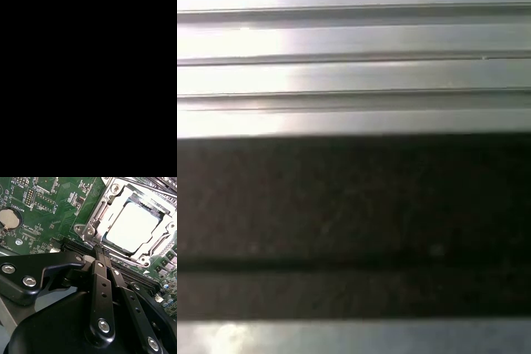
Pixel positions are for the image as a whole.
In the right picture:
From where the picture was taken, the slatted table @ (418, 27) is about 20.5 centimetres away.
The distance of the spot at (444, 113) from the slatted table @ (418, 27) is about 4.3 centimetres.
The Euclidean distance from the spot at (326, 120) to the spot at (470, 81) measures 7.2 centimetres.
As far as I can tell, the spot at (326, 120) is 21.8 centimetres from the camera.
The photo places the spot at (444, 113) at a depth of 20.9 centimetres.
